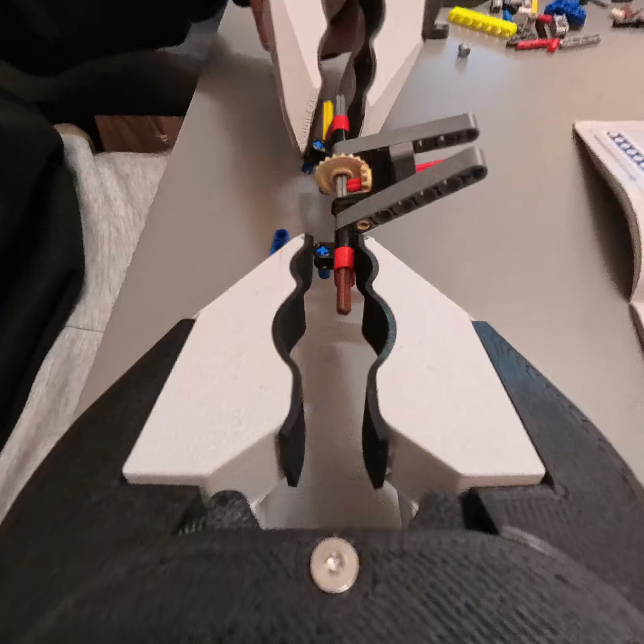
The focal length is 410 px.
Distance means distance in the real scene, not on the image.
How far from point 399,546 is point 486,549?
11 millimetres

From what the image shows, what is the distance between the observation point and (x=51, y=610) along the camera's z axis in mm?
54

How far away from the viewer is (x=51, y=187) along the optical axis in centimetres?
26.5

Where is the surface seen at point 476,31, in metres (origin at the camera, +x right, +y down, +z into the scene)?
(0.121, -0.228, 0.294)

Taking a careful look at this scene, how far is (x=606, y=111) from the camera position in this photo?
0.794 feet

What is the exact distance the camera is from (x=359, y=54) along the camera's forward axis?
0.164 meters

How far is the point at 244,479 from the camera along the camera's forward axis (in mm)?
71

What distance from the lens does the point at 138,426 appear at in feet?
0.241

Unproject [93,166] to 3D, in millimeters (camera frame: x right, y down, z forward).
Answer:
(-187, -130, 333)

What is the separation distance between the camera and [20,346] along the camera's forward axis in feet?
0.760

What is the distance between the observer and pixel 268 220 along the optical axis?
0.755ft

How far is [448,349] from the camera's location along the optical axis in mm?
87

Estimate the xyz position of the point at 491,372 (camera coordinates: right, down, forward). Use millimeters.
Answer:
(33, 9, 81)
